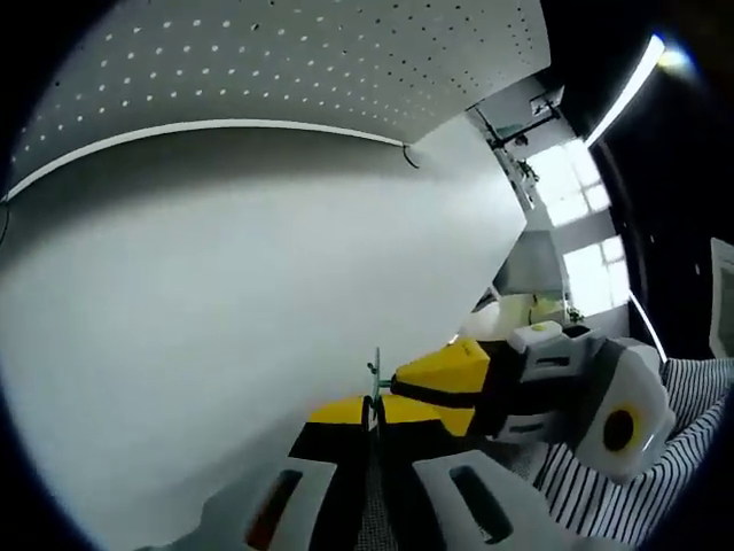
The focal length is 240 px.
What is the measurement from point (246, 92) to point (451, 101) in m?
0.32

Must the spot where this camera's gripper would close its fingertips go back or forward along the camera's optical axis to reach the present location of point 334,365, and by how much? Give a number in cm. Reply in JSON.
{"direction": "forward", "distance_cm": 9.5}

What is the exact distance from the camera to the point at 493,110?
120.77 inches

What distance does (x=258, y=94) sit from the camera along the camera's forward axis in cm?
17.6

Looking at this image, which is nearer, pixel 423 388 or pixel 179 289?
pixel 423 388

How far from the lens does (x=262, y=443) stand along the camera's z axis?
0.15 m

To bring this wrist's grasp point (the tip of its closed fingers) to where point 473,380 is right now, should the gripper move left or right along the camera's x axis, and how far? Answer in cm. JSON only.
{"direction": "right", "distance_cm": 5.5}

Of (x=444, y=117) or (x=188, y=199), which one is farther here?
(x=444, y=117)

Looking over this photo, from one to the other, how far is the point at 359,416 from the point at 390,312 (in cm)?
20.3

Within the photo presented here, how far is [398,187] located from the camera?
1.236 feet

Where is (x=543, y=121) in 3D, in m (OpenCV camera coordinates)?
(1.382, -1.284, 1.225)

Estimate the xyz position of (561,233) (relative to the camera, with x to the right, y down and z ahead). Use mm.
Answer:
(3880, -995, 3696)

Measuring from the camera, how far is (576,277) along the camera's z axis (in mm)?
3635

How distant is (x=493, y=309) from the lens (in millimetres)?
2631

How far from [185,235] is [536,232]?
1.52m

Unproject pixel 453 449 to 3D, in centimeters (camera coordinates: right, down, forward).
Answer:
(2.6, 5.2, 5.9)

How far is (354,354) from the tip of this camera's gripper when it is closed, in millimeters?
116

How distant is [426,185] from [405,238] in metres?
0.17

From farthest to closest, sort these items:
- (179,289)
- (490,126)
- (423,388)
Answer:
(490,126), (179,289), (423,388)

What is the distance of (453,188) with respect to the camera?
0.55 metres

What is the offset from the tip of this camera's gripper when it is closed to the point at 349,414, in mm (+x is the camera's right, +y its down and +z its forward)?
(-5, 2, -37)

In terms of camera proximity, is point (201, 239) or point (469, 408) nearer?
point (469, 408)

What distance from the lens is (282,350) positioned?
7.52 inches

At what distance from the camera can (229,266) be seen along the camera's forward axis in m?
0.18

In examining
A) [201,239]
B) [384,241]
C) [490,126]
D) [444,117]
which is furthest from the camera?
[490,126]

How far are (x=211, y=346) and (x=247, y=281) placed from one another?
6.2 centimetres

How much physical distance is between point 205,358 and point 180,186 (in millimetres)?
151
